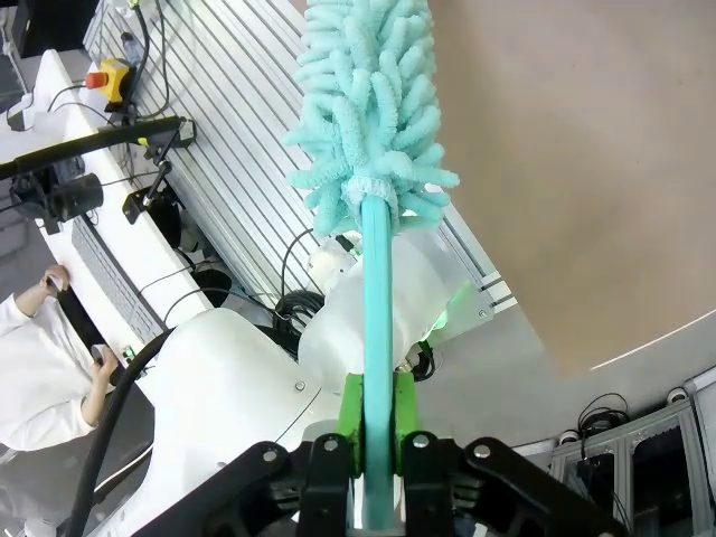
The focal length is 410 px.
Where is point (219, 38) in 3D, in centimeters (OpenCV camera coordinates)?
(-23.2, -41.1, 58.2)

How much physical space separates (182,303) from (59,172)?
0.486 metres

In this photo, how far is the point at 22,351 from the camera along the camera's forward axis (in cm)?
108.5

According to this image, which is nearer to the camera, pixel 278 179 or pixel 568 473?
pixel 278 179

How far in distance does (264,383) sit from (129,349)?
0.885 m

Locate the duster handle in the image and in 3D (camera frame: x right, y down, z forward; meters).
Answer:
[377, 314], at (0.007, 0.012, 0.130)

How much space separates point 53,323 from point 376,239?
60.58 inches

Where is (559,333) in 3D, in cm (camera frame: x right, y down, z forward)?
(22.7, 6.2, 40.5)

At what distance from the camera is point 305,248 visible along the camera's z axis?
69.5 centimetres

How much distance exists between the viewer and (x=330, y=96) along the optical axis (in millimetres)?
143

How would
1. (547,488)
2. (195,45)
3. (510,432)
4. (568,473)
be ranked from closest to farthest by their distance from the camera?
(547,488) < (195,45) < (568,473) < (510,432)

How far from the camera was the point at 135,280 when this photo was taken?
80.1cm

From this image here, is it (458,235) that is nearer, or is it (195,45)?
(458,235)

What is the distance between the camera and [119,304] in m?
0.865

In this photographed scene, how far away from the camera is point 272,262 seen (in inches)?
29.27

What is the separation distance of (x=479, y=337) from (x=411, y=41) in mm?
1361

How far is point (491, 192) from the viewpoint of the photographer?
1.237ft

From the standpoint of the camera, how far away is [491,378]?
145.0 cm
